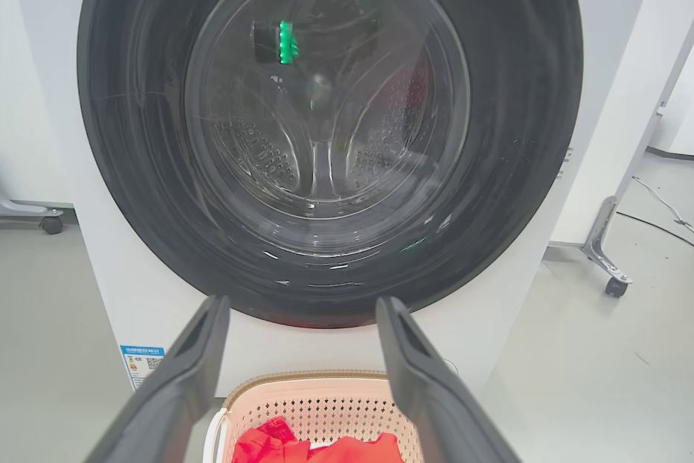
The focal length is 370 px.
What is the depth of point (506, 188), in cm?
37.4
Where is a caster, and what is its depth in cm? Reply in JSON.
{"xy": [618, 285], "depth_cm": 94.9}
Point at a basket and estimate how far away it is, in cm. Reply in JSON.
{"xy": [335, 404], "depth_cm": 50.9}
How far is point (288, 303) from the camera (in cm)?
44.5
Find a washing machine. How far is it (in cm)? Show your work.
Pixel: (321, 134)
Edges: (73, 189), (567, 189)
Size in pixels = 567 - 73 = 494 px
True size ≈ 55.7 cm
Depth = focal length · true size / size in pixels = 370 · 55.7 / 494 = 41.7 cm
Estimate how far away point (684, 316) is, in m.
0.889
